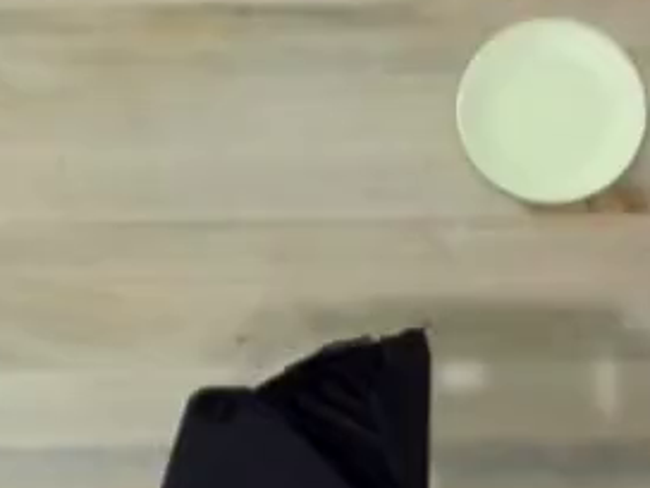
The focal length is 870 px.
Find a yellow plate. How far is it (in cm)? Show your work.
Pixel: (550, 89)
Endpoints: (457, 111), (646, 111)
Apparent span = 646 - 457 = 189 px
True span ≈ 11.5 cm
Depth = focal length * true span / apparent span = 870 * 11.5 / 189 = 52.9 cm
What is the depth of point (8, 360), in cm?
53.1
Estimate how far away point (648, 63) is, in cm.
53.9
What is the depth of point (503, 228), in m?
0.532
